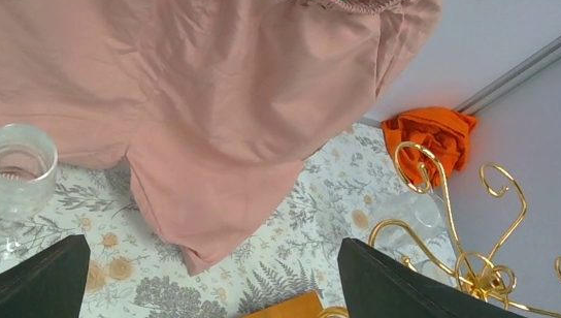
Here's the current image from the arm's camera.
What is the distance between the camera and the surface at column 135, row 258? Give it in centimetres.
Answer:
~54.2cm
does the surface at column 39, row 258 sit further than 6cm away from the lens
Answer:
Yes
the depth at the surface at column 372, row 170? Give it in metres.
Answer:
~0.924m
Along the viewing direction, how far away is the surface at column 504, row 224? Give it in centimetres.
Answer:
~95.5cm
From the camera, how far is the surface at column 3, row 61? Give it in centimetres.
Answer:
~40.4cm
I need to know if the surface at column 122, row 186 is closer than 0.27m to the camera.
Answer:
No
